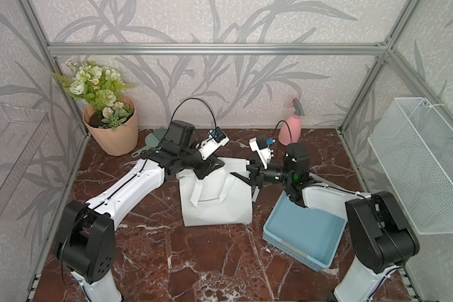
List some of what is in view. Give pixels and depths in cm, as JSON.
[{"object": "artificial green white plant", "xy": [102, 85], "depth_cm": 96.0}, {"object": "beige ribbed flower pot", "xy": [118, 140], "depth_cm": 104.9}, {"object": "white wire mesh basket", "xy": [444, 191], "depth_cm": 62.2}]
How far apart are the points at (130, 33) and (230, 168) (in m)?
0.576
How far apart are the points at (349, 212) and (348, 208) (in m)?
0.008
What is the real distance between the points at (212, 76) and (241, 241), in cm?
62.7
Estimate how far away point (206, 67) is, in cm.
104.9
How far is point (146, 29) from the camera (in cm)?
93.0
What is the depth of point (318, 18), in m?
0.909
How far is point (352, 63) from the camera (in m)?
1.032
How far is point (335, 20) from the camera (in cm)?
91.3
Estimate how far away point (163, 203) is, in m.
0.994
